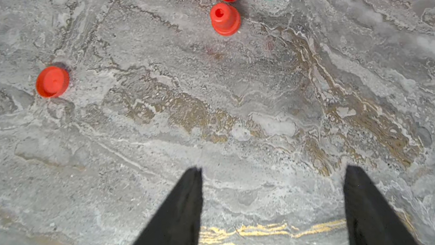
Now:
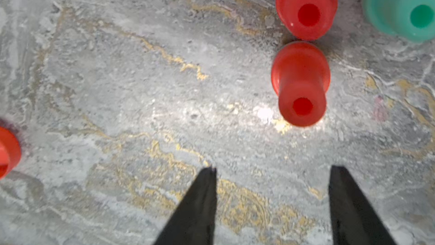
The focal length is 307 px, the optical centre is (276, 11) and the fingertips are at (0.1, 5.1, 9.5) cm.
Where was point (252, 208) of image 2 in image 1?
[199, 113]
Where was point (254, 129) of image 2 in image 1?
[203, 59]
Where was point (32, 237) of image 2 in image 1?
[55, 149]
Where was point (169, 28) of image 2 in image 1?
[165, 7]
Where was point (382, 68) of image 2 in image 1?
[268, 21]
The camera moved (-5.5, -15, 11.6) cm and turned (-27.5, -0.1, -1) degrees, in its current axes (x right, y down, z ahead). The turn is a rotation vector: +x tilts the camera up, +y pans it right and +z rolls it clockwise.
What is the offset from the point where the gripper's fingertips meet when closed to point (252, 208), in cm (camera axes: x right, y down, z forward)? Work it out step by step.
Same point in image 1: (199, 113)
Lens distortion: small
Corrected for the turn = (199, 113) rotated by (27.5, 0.1, 1) degrees = (202, -40)
Parallax in y = -40 - 208 = -248 px
Pixels from centre = -40 - 11 = -51 px
Depth = (focal length * move down - pixels from centre * move ahead) / parallax = (307 * (-15) - (-51) * 11.6) / (-248) = (-4605 - (-591.6)) / (-248) = -4013.4 / (-248) = 16.2 cm
Right of the camera ≈ -1.3 cm
Down from the camera ≈ 9.7 cm
From the fingertips = (right, down, depth) - fingertips = (-1.3, 9.7, 16.2) - (0.1, 5.1, 9.5) = (-1.4, 4.6, 6.7) cm
Between the fingers? no
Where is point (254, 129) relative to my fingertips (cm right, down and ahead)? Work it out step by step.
Same point in image 1: (203, 59)
Lens distortion: small
Corrected for the turn = (203, 59) rotated by (27.5, 0.1, 1) degrees = (201, -94)
Parallax in y = -94 - 129 = -223 px
Pixels from centre = -94 - 11 = -105 px
Depth = (focal length * move down - pixels from centre * move ahead) / parallax = (307 * (-15) - (-105) * 11.6) / (-223) = (-4605 - (-1218)) / (-223) = -3387 / (-223) = 15.2 cm
Right of the camera ≈ -1.1 cm
Down from the camera ≈ 5.4 cm
From the fingertips = (right, down, depth) - fingertips = (-1.1, 5.4, 15.2) - (0.1, 5.1, 9.5) = (-1.2, 0.3, 5.7) cm
Between the fingers? no
